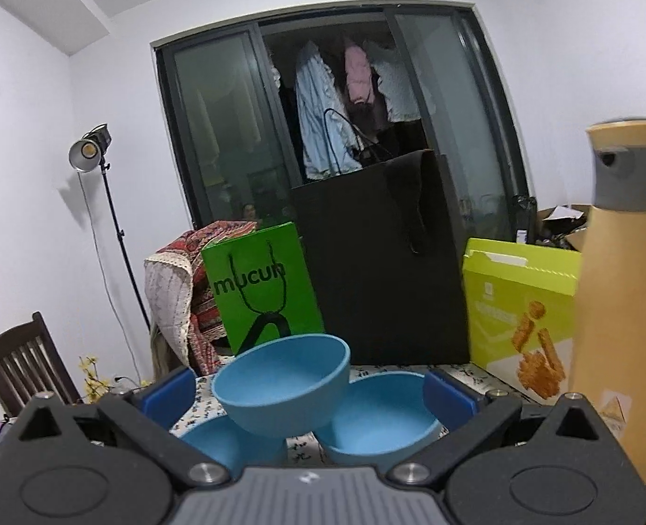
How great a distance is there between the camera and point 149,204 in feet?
5.966

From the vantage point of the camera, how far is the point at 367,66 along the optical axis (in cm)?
249.8

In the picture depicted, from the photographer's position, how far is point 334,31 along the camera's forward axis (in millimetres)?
2280

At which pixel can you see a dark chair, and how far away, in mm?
(24, 362), 881 mm

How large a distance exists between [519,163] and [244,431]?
2.687 m

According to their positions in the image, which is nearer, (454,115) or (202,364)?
(202,364)

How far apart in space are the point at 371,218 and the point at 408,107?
2.689m

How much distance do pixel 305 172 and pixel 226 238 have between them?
153.8cm

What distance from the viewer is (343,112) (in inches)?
102.18

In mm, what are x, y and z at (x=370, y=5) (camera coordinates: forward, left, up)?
(2001, -356, 1861)

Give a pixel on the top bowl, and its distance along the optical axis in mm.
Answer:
[284, 384], 414 mm

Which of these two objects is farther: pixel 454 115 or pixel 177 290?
pixel 454 115

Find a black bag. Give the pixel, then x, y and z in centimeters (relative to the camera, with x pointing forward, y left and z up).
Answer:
(380, 259), at (54.7, -9.0, 0.5)

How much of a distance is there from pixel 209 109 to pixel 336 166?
1069 mm

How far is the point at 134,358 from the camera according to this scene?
5.924 ft

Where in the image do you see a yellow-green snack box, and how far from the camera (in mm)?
[521, 320], 378 mm

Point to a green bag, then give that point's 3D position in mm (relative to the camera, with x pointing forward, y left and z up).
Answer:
[263,292], at (606, 105, -52)

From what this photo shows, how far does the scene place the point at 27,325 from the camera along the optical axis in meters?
0.972

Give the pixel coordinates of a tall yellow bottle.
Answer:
(624,297)

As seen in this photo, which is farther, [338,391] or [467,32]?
[467,32]

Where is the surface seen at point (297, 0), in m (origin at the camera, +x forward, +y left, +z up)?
(1.861, 0.152, 1.779)

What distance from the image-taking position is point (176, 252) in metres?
1.149

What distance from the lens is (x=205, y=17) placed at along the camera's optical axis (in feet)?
5.835
